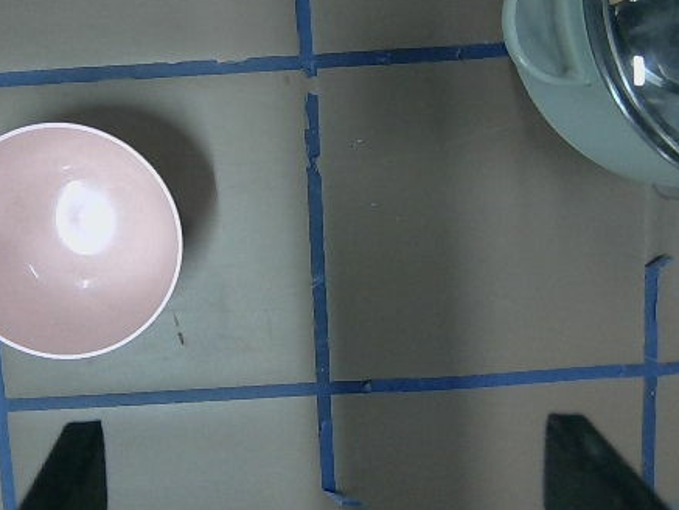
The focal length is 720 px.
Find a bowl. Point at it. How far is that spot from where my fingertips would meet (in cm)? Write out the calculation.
Where the fingertips would meet: at (319, 436), depth: about 16.0 cm
Bowl: at (64, 238), depth: about 50.5 cm
Ahead = object depth - fingertip depth = 50.5 - 16.0 = 34.5 cm
Right of the fingertips: about -15.3 cm
Down from the fingertips: about -1.3 cm
Total distance = sqrt(ahead^2 + right^2 + down^2) = sqrt(34.5^2 + (-15.3)^2 + (-1.3)^2) = 37.8 cm
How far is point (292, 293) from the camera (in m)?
0.52
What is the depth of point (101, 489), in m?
0.14
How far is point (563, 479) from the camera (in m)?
0.14
